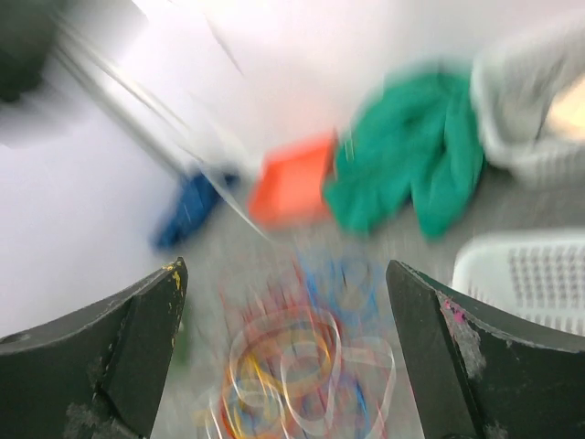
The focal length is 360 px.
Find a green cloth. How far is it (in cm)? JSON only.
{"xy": [413, 146], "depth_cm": 56.0}
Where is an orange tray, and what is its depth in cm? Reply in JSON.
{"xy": [285, 176], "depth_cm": 88.4}
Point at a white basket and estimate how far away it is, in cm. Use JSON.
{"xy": [515, 69], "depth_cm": 58.1}
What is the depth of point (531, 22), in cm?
56.5
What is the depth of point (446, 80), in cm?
56.3
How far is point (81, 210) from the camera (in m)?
0.876
